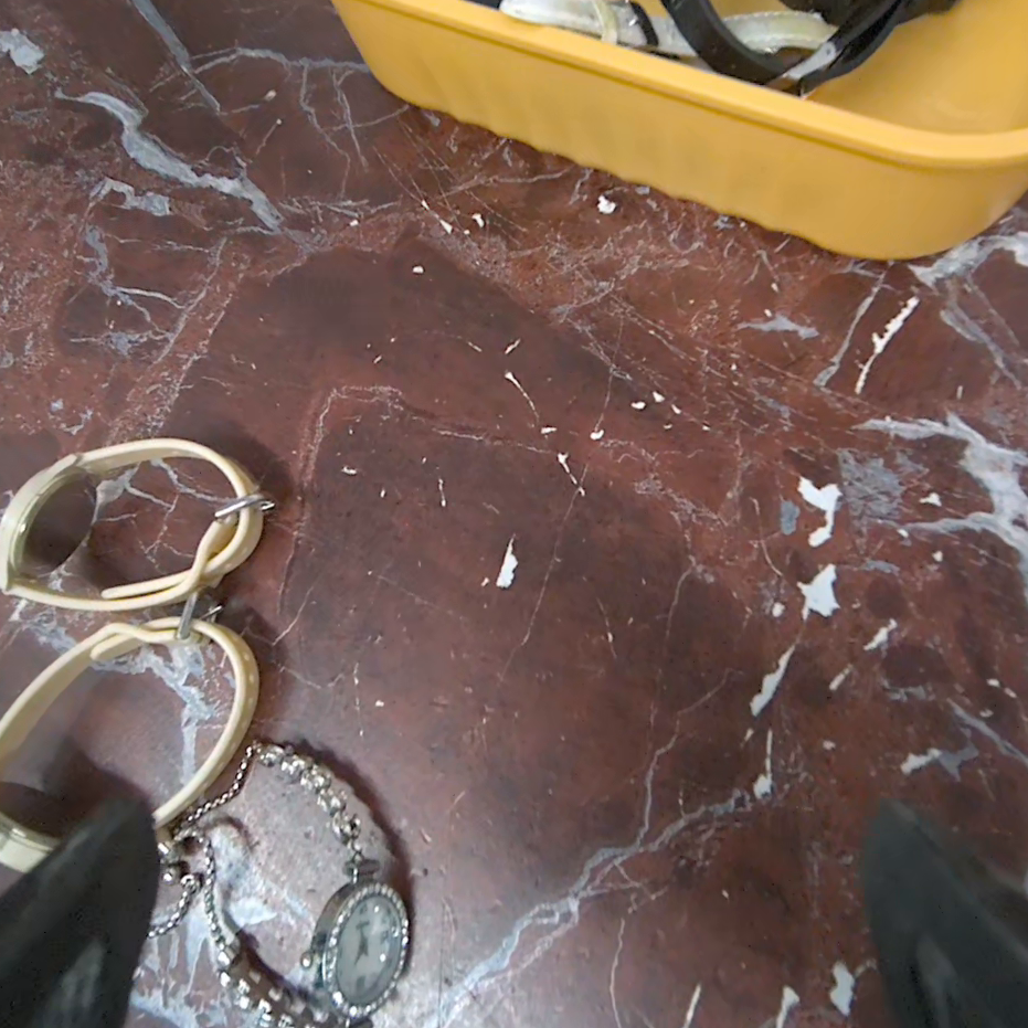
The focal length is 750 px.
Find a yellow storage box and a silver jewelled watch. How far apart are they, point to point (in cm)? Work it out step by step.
Yellow storage box: pixel (891, 163), depth ≈ 17.0 cm
Silver jewelled watch: pixel (353, 964), depth ≈ 18.1 cm
Gap in the image plane ≈ 21.7 cm
Depth gap = 18.1 − 17.0 = 1.1 cm
Total distance = √(gap in the image plane² + depth gap²) = √(21.7² + 1.1²) = 21.7 cm
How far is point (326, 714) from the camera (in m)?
0.208
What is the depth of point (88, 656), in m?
0.211
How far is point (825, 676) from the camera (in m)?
0.190
